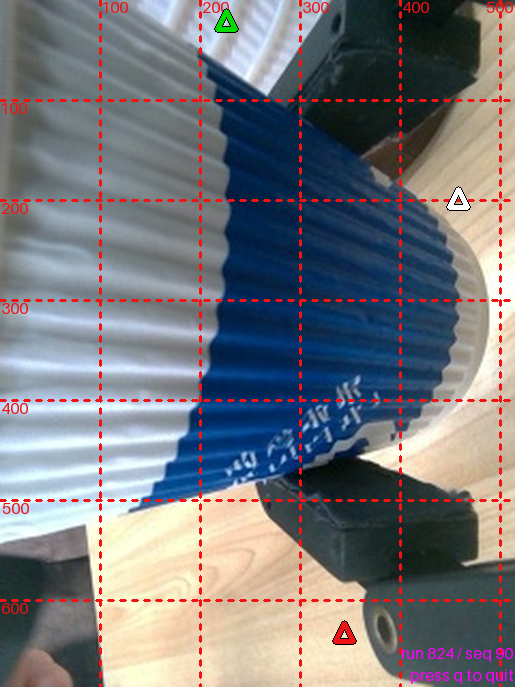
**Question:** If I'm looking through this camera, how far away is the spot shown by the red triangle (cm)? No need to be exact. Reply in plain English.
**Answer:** Its depth is about 20 centimetres.

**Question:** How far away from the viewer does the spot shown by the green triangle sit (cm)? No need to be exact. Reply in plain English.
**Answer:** 14 centimetres or so.

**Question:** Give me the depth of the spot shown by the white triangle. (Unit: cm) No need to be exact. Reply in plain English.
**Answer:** Close to 17 centimetres.

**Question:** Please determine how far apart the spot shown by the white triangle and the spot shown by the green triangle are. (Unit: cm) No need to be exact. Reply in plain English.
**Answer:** About 10 centimetres, straight-line.

